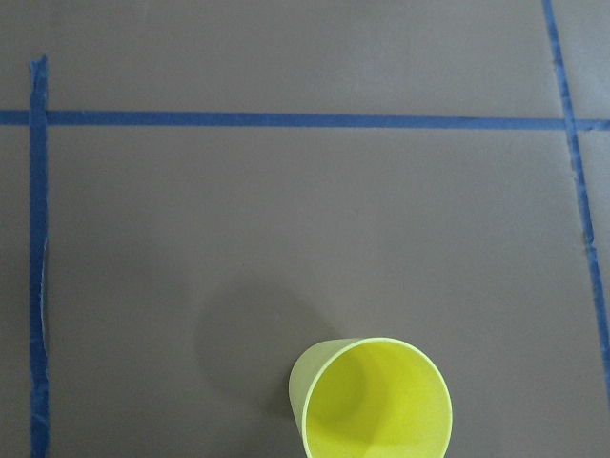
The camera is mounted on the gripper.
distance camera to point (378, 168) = 32 centimeters.
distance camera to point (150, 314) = 27 centimeters.
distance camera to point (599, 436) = 33 centimeters.
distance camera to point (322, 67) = 32 centimeters.
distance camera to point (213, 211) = 29 centimeters.
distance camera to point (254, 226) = 29 centimeters.
